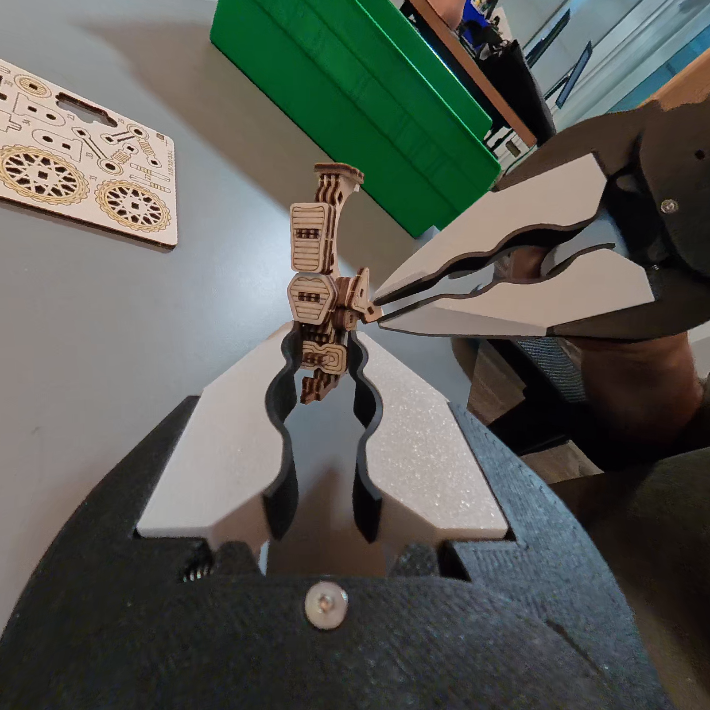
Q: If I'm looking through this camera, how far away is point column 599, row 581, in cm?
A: 5.9 cm
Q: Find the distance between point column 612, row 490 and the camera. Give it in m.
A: 0.264 m
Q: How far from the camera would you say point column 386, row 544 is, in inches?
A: 3.0 in
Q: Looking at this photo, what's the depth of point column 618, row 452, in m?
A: 0.327 m
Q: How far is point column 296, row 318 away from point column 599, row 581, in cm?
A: 10.7 cm
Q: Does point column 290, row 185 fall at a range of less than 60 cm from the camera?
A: yes
